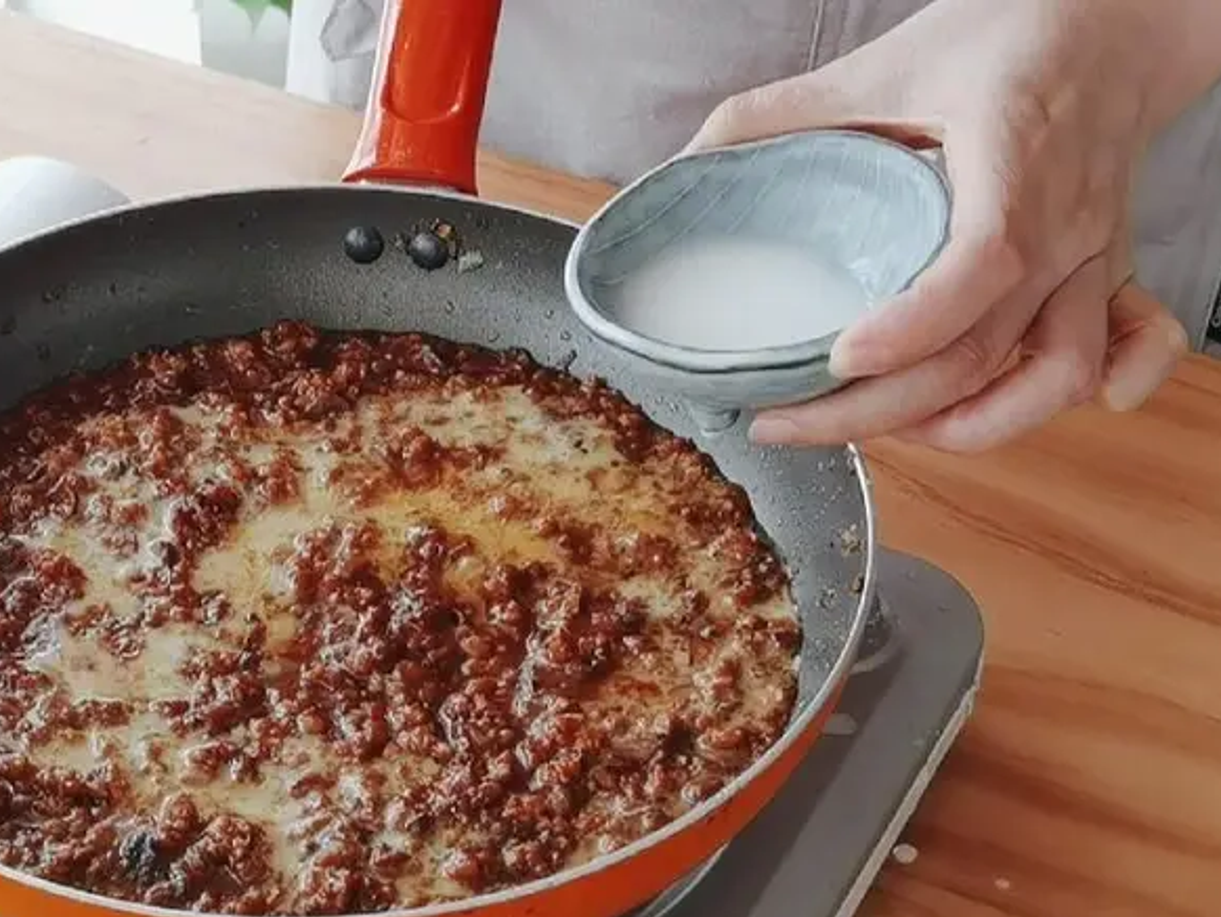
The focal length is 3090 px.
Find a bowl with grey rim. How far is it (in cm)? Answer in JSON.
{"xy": [783, 206], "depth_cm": 73.0}
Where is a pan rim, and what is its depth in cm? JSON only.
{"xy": [196, 915], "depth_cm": 61.9}
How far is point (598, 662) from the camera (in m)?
0.741
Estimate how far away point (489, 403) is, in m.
0.822
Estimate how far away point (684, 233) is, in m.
0.737
